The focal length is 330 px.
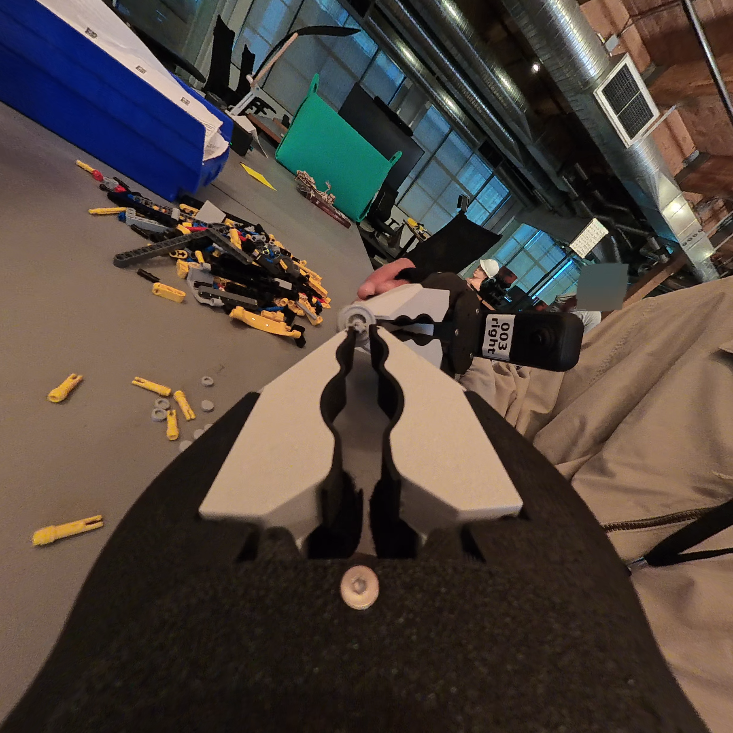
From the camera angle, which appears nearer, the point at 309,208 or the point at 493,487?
the point at 493,487

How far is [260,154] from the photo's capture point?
111.3 cm

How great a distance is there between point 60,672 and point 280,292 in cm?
35.2

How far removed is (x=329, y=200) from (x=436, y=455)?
1.316 meters

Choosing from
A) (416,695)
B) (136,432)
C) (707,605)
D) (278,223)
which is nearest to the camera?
(416,695)

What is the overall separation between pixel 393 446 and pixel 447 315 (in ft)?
0.667

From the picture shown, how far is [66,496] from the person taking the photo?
14.1 centimetres

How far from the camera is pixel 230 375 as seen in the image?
0.256m

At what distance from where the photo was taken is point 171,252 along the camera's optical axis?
30.7cm

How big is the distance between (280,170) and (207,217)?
0.926 metres

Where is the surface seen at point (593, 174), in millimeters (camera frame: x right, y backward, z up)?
(3212, -4566, 2715)

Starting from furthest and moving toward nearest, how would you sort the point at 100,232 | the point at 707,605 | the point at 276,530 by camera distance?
the point at 100,232 > the point at 707,605 > the point at 276,530

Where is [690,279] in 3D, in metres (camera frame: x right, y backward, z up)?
(4.423, -4.428, 1.188)

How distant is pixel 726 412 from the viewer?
11.15 inches

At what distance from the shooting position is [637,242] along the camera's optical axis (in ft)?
15.453

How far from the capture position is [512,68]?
4.107m

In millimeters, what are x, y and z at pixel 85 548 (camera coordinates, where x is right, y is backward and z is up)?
(-114, -133, -74)

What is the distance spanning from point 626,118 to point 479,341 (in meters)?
4.244

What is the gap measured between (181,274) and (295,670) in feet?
1.094

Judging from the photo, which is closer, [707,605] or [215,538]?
[215,538]

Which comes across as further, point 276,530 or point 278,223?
point 278,223

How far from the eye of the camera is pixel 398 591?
1.97 inches

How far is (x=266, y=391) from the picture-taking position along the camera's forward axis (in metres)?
0.095
